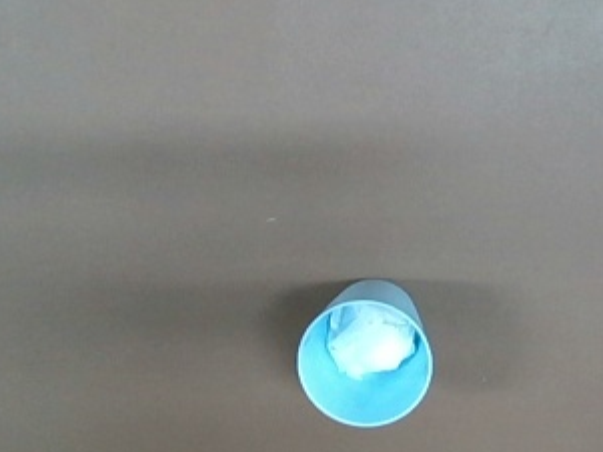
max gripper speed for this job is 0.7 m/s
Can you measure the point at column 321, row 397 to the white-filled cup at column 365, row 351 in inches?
1.8
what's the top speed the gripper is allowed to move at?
the gripper can move at up to 0.7 m/s.
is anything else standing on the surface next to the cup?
no, just the cup
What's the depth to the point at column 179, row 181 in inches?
20.4
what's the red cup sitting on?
the cup is actually light blue, and it's on a plain brownish-grey surface.
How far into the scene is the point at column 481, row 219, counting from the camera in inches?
19.3
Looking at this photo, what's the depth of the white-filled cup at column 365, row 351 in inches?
19.1
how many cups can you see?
there's one cup.
